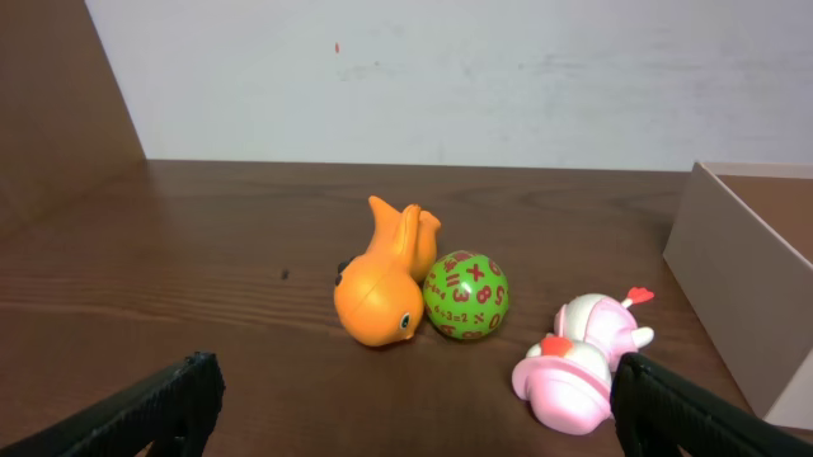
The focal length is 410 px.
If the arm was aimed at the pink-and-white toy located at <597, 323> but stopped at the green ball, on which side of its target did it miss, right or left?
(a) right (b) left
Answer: b
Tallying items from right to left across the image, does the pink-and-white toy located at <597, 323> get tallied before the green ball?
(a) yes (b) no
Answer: a
